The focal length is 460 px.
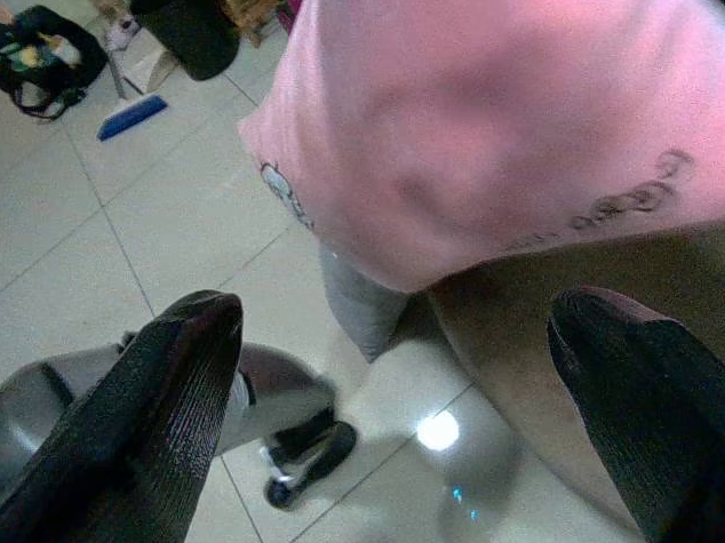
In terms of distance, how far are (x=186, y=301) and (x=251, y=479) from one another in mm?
890

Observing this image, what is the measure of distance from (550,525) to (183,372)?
2.589 feet

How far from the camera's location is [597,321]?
0.282 feet

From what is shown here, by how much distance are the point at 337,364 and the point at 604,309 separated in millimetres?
862

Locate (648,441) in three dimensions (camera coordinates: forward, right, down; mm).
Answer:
(72, 44, 26)

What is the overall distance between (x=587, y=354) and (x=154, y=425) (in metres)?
0.076

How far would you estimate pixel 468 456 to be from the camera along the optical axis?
77.0cm

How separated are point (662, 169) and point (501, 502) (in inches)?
26.39

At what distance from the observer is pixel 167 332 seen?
0.251 ft

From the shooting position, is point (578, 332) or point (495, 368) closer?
point (578, 332)

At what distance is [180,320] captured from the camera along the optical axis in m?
0.079

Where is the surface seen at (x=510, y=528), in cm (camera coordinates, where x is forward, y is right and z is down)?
(71.2, 22.6, 39.4)

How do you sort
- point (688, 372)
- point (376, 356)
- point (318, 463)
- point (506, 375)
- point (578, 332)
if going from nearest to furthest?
point (688, 372), point (578, 332), point (506, 375), point (318, 463), point (376, 356)

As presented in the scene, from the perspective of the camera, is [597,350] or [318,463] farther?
[318,463]

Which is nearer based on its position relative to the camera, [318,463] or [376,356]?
[318,463]

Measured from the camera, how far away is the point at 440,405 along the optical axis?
825 millimetres

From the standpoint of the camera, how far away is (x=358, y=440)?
2.765 feet

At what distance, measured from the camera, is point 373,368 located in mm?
898

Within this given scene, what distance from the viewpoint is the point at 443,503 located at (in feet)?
2.471

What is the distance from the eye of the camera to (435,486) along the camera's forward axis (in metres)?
0.767

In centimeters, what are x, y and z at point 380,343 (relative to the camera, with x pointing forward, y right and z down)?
(85.4, 3.1, 13.2)

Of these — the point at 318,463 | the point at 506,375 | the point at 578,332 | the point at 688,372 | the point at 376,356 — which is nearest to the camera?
the point at 688,372

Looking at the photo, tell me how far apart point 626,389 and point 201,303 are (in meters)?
0.077
